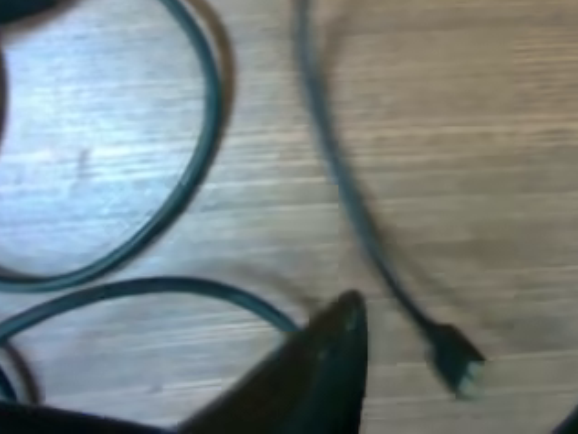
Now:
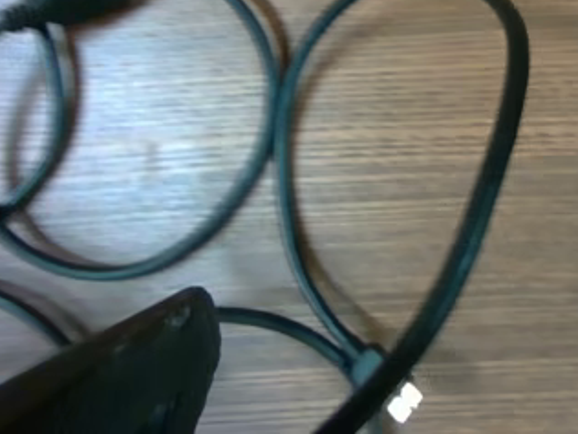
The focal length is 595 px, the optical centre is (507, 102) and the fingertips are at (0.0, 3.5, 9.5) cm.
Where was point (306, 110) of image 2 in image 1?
[244, 113]
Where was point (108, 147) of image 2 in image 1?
[36, 154]
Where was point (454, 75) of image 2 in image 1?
[396, 76]
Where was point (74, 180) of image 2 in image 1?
out of view
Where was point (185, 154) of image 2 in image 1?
[119, 160]
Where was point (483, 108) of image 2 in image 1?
[423, 109]
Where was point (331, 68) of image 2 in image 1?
[271, 70]
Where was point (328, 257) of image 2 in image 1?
[270, 260]
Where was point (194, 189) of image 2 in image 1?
[129, 196]
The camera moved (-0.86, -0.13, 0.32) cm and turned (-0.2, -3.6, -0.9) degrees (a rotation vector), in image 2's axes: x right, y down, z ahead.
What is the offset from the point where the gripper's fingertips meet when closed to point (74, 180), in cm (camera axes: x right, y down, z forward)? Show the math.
Match in image 1: out of view, so can't triangulate
Estimated depth ~ 23.9 cm
Right of the camera ~ -17.7 cm
Down from the camera ~ 3.1 cm
From the fingertips = (right, down, depth) - fingertips = (-17.7, 3.1, 23.9) - (0.0, 3.5, 9.5) = (-17.7, -0.4, 14.4) cm
Is that point where the fingertips would close? no
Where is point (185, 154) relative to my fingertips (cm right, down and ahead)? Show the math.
Match in image 1: (119, 160)
Lens distortion: small, but the point shifts too little to triangulate reliably
Estimated depth ~ 24.1 cm
Right of the camera ~ -13.2 cm
Down from the camera ~ 2.1 cm
From the fingertips = (right, down, depth) - fingertips = (-13.2, 2.1, 24.1) - (0.0, 3.5, 9.5) = (-13.2, -1.4, 14.6) cm
Is that point where the fingertips would close? no
